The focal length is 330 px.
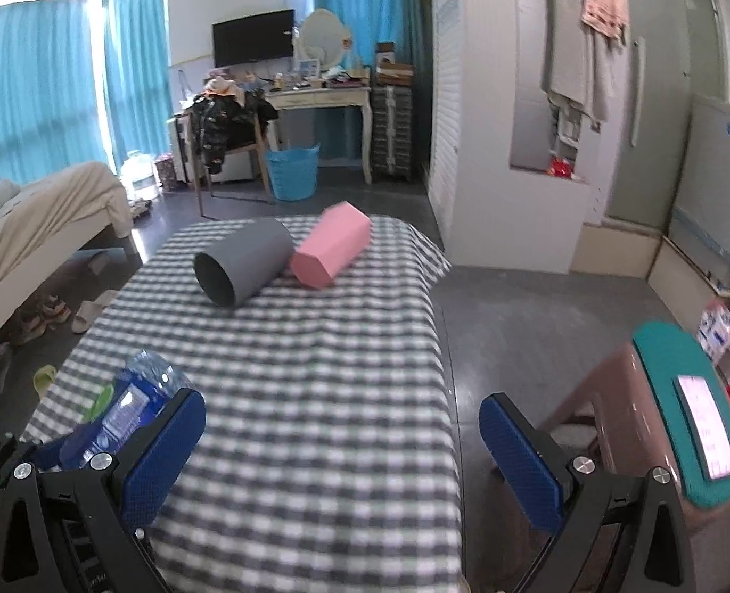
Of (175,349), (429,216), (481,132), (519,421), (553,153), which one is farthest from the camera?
(553,153)

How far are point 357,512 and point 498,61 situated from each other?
1.257 m

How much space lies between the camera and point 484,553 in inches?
20.48

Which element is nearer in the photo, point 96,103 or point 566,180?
point 566,180

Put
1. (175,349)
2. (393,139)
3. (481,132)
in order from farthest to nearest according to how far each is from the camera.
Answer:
(393,139)
(481,132)
(175,349)

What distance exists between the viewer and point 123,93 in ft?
7.541

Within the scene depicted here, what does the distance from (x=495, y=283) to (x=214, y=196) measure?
2023 mm

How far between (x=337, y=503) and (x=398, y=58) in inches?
108.69

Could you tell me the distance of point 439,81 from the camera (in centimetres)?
154.9

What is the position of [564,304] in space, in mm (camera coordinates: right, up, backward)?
(829, -31, -1187)

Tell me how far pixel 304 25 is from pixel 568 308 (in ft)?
8.539

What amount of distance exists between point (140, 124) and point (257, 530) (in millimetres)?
3863

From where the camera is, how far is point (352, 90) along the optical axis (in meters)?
1.918

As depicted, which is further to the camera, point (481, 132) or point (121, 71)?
point (121, 71)

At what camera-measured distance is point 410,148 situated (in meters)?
2.155

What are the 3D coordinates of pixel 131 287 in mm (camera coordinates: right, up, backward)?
(-319, 13, -370)

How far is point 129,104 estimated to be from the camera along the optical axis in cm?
238.3

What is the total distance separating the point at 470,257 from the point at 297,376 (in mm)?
1228

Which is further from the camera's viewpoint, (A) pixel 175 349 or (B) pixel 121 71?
(B) pixel 121 71

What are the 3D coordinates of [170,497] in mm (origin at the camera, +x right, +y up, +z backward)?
(-132, -140, -167)

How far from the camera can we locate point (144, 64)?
2132 millimetres

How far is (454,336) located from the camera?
1059 mm

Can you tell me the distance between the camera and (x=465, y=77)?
3.006ft
